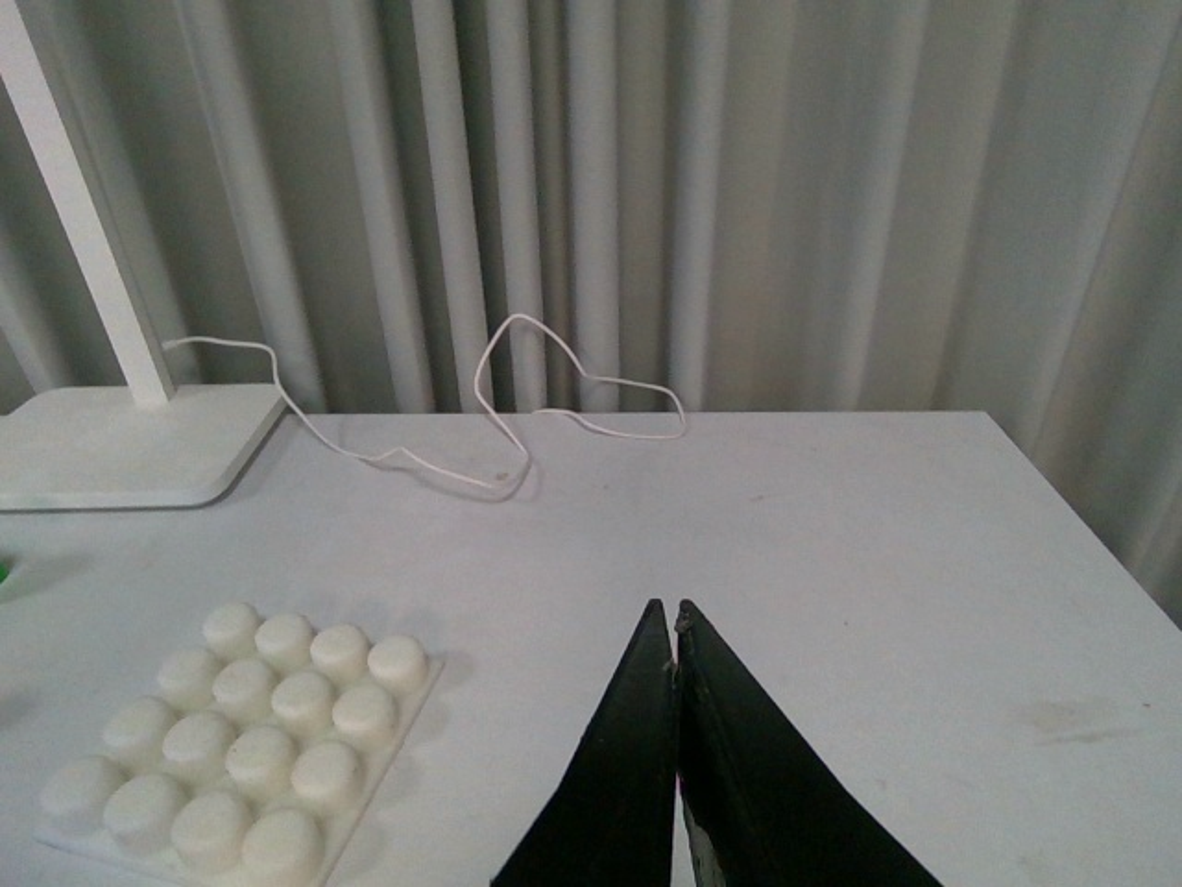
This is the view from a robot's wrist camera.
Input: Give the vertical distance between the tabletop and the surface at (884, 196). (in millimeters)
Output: 164mm
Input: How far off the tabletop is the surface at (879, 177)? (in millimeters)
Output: 176mm
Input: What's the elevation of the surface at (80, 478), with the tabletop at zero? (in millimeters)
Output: 17mm
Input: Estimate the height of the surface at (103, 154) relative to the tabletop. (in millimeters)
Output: 204mm
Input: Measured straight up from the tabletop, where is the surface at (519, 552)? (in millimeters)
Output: 0mm
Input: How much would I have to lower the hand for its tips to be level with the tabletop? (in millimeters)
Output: 218mm
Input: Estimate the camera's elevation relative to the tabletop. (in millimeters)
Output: 290mm
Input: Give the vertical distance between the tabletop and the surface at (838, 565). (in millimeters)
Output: 0mm
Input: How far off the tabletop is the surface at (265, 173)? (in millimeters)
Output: 187mm
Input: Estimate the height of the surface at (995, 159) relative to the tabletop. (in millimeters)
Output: 186mm
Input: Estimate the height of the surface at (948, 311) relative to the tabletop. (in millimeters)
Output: 70mm
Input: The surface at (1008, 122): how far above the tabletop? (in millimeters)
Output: 211mm
